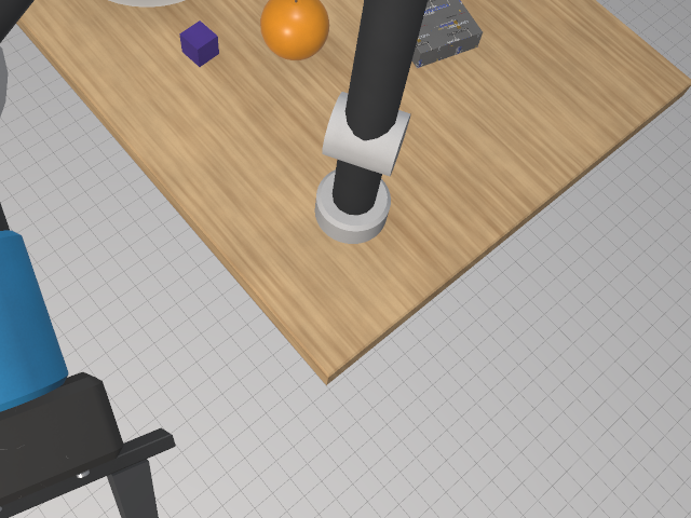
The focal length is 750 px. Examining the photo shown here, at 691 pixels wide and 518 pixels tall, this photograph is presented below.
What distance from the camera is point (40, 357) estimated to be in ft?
0.967

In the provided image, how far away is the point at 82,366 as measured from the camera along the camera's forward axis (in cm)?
128.1

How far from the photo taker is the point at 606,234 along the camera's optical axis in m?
1.488

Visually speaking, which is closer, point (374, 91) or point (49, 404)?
point (49, 404)

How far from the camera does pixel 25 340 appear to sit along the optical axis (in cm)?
29.1

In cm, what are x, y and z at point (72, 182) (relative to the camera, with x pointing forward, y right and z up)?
(142.9, -51.7, 14.4)

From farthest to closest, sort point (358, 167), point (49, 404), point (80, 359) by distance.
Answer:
1. point (80, 359)
2. point (358, 167)
3. point (49, 404)

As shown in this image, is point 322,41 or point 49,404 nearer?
point 49,404

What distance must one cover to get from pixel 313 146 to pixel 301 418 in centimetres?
62.2

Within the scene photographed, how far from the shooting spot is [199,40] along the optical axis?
31.63 inches

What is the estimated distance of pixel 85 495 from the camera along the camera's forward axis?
1.193 meters

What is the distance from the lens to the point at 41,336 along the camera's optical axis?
0.978ft

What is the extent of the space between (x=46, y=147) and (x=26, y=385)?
128.2cm

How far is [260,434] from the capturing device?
1.259 metres

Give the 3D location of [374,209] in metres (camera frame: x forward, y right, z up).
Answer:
(0.727, 0.028, 0.047)

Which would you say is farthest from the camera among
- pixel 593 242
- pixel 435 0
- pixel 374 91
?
pixel 593 242

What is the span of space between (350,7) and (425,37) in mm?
106

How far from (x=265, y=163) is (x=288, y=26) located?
14.5 cm

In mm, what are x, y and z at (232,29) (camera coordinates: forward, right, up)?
(851, -127, 259)

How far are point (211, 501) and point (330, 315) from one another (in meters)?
0.629

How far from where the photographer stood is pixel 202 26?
2.664ft

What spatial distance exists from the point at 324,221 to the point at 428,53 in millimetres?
245
